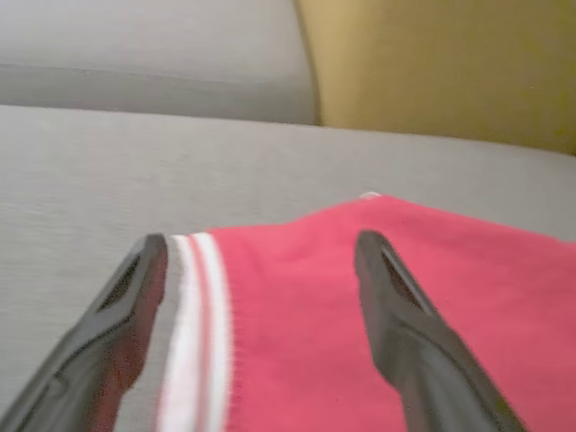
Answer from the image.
### Is it the case that the spot at pixel [170, 71] lies farther from the camera than the garment at [532, 346]? True or false?
True

### Can you see whether the spot at pixel [290, 156] or the spot at pixel [180, 418] is farther from the camera?
The spot at pixel [290, 156]

### Say the depth of the spot at pixel [406, 290]. [cm]
About 9 centimeters

### How far off is the spot at pixel [233, 86] from whoever took this picture (cm)?
About 52 centimeters

### Work out how far the spot at pixel [392, 30] is from the camera's viewpoint. [cm]
About 44 centimeters

